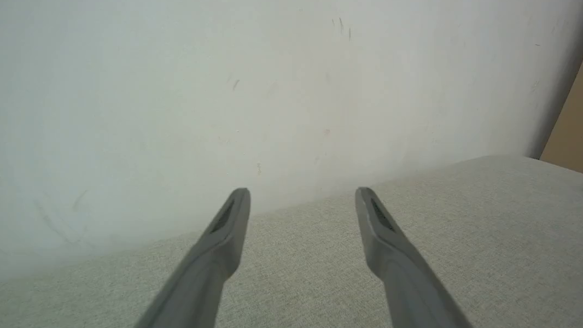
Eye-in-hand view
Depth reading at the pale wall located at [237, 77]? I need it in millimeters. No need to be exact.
379 mm

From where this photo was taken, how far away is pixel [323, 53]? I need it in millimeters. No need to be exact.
416 mm

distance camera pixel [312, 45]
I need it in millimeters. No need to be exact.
404 mm

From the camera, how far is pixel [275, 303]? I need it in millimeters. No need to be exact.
172 mm

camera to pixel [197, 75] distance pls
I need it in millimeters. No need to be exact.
358 mm

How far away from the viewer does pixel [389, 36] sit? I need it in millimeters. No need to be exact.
454 mm

